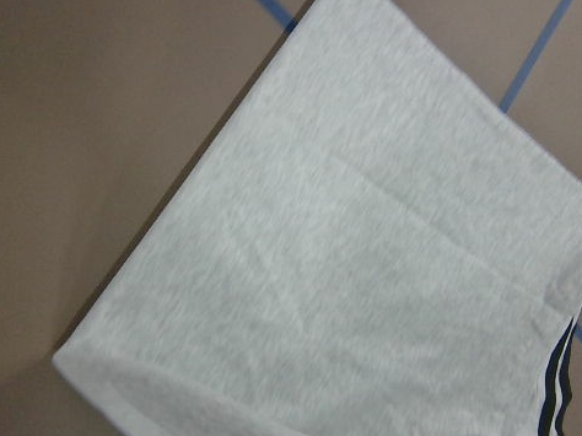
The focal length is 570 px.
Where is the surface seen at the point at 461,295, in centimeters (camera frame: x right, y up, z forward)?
(12.8, -5.8, 43.5)

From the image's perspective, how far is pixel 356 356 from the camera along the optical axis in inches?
15.49

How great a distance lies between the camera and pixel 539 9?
47.8 cm

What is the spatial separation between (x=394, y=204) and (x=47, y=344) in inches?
9.54

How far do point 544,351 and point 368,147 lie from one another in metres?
0.233

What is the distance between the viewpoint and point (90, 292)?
319 mm

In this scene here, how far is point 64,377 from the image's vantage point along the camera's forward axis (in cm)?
31.1

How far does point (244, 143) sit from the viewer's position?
1.180ft

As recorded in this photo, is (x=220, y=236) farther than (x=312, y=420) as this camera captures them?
No

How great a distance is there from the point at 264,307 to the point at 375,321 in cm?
8.5

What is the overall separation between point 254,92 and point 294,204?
0.250 feet

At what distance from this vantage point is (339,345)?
387 millimetres

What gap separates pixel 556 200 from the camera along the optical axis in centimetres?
48.5

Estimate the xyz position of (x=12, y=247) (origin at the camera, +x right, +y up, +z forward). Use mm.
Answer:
(-148, -16, 301)

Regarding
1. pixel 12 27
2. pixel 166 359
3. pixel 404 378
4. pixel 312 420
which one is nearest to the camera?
pixel 12 27

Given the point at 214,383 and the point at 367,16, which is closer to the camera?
the point at 214,383

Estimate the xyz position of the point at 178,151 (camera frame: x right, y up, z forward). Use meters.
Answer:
(-0.068, 0.040, 0.342)

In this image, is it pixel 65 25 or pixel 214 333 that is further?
pixel 214 333

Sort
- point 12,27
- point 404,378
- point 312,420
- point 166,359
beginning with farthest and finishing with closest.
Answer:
point 404,378
point 312,420
point 166,359
point 12,27

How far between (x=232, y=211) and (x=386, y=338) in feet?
0.472

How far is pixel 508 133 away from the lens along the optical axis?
1.511ft

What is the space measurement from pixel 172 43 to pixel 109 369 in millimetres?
192

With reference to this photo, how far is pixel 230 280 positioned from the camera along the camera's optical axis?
13.94 inches
